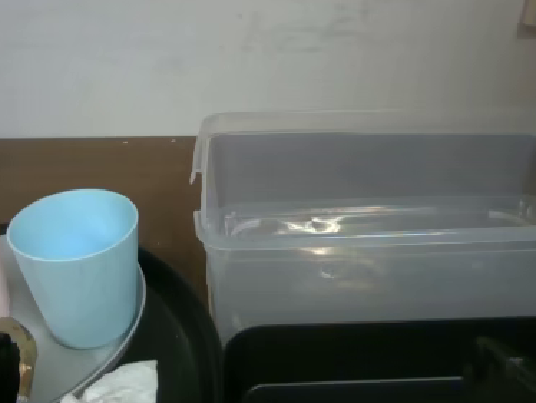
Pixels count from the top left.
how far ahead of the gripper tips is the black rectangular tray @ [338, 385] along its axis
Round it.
Still 0.14 m.

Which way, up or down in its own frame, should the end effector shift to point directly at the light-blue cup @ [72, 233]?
Move down.

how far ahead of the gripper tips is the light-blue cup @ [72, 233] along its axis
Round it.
Still 0.21 m.

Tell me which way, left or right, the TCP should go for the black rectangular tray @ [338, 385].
Right, as far as I can tell.

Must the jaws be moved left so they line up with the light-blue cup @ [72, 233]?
yes

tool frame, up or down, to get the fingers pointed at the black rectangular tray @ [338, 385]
Move the gripper down.

